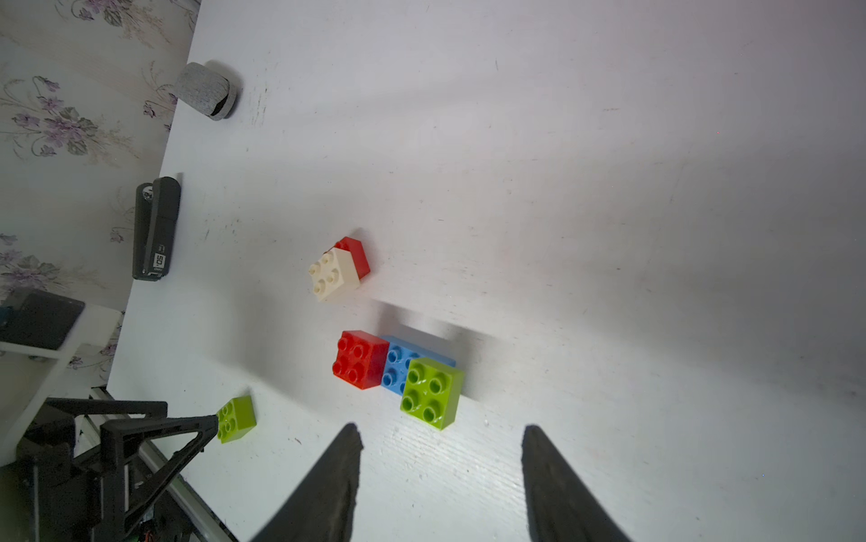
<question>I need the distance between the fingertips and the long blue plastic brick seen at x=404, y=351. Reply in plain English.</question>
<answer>Close to 12.4 cm.</answer>
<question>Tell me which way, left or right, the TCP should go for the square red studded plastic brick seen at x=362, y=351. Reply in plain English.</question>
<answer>Going by the photo, left.</answer>
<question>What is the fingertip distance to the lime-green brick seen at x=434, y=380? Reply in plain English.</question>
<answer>9.4 cm away.</answer>
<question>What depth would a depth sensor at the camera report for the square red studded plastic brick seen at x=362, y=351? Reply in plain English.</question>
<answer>The depth is 21.2 cm.</answer>
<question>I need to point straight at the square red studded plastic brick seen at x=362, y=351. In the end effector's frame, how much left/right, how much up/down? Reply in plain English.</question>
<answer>It's 5.0 cm left and 5.4 cm down.</answer>
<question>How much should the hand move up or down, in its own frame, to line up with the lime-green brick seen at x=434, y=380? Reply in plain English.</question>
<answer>Shift 5.3 cm down.</answer>
